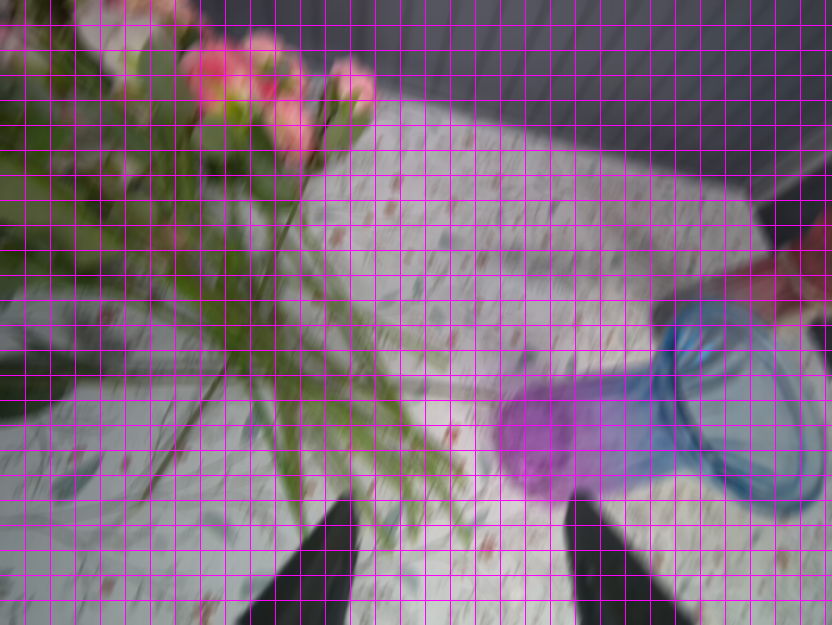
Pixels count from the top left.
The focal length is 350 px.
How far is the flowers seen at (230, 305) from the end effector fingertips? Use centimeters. 29.8
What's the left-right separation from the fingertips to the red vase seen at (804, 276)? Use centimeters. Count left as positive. -33.4
